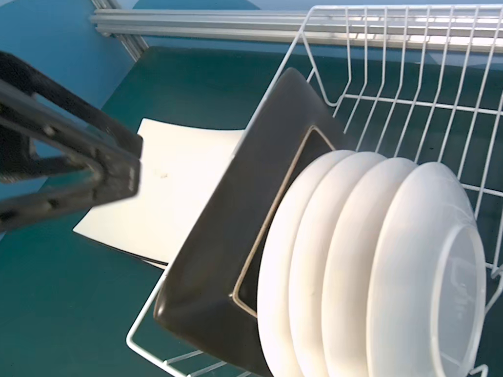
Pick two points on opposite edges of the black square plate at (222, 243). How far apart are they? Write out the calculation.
Real size ≈ 20.2 cm
Edges: (209, 354), (302, 76)
Apparent size = √((302 - 209)² + (354 - 76)²) = 293 px
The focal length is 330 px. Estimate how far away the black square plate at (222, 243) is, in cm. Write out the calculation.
Depth = focal length · real size / apparent size = 330 · 20.2 / 293 = 22.8 cm
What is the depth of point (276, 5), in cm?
55.0
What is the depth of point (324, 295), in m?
0.205
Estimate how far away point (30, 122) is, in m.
0.131
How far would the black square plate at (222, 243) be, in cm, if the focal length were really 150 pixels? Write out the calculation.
Depth = focal length · real size / apparent size = 150 · 20.2 / 293 = 10.3 cm
